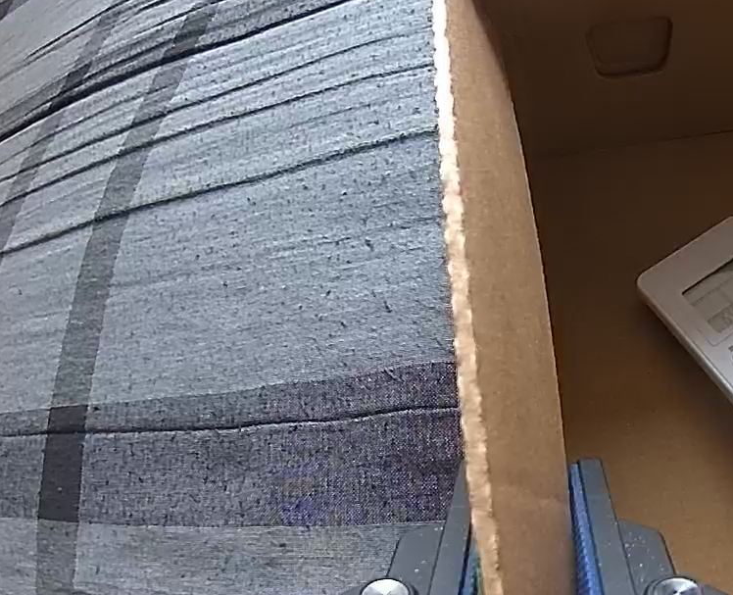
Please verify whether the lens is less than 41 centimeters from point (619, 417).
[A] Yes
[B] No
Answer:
A
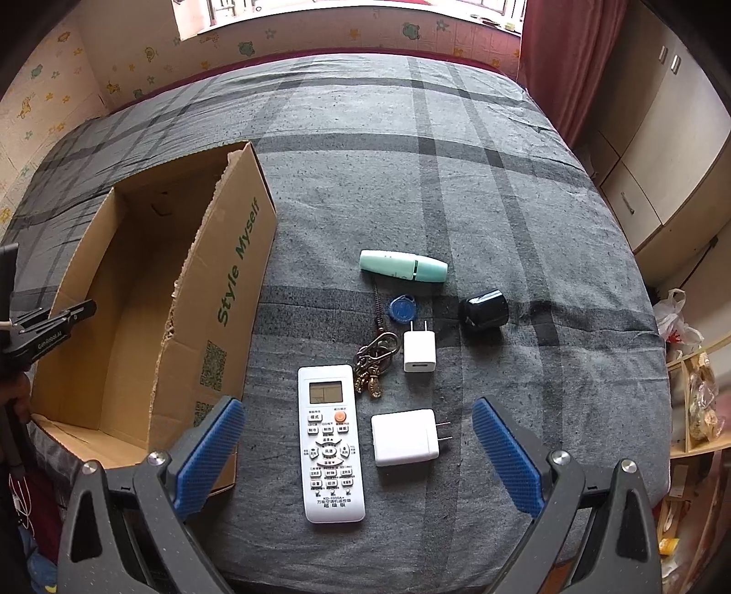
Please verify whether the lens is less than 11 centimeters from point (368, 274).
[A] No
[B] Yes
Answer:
A
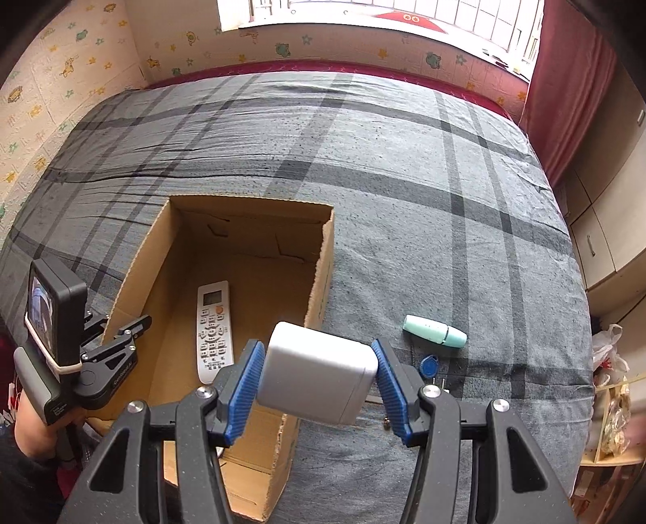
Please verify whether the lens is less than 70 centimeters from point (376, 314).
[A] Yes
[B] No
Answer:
A
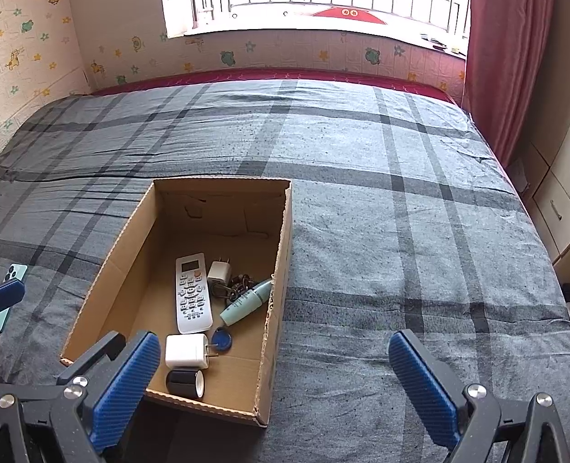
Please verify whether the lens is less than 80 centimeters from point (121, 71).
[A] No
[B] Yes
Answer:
A
